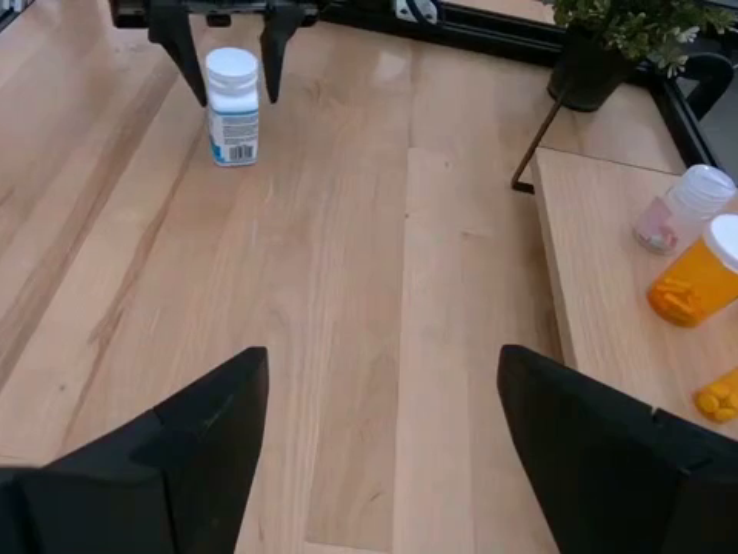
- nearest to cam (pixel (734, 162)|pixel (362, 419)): pixel (362, 419)
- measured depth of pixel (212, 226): 376 mm
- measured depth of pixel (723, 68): 618 mm
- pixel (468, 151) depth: 493 mm
